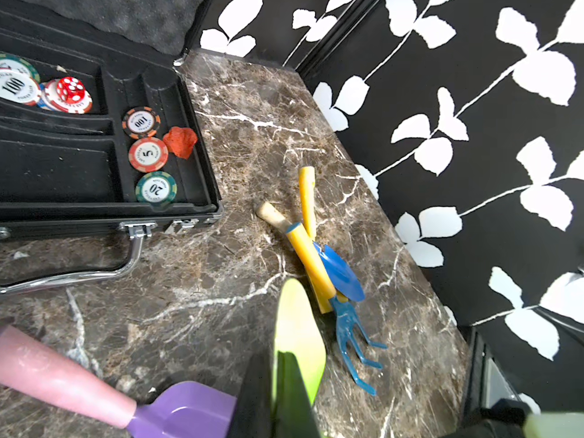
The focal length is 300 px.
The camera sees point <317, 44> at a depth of 77.0 cm.
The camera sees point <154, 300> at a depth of 27.7 cm.
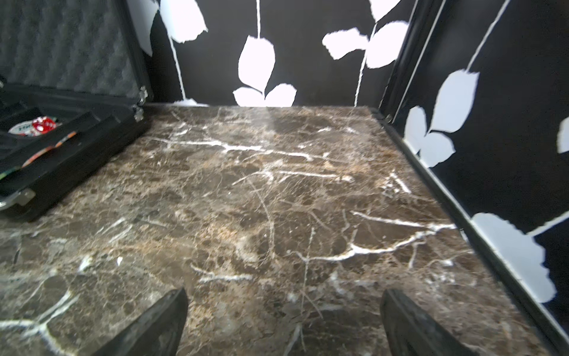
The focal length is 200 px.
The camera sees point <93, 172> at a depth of 27.6 cm.
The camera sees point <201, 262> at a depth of 19.5 cm.
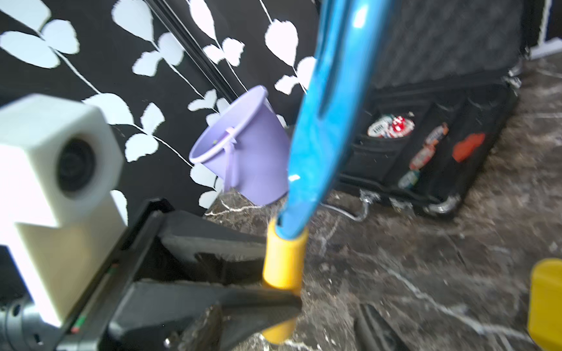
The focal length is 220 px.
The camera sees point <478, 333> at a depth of 17.9 cm.
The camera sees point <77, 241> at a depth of 9.6 cm.
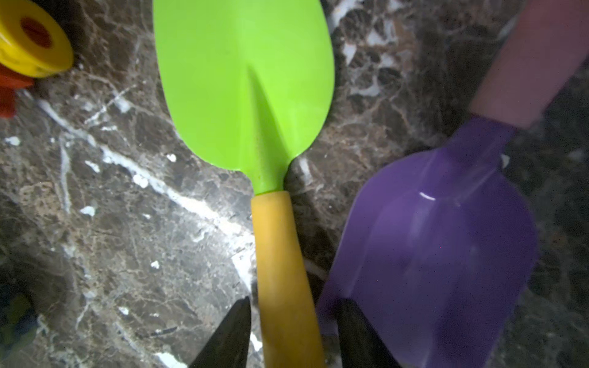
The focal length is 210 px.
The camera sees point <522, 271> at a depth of 8.5 cm.
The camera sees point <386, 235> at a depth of 8.9 cm.
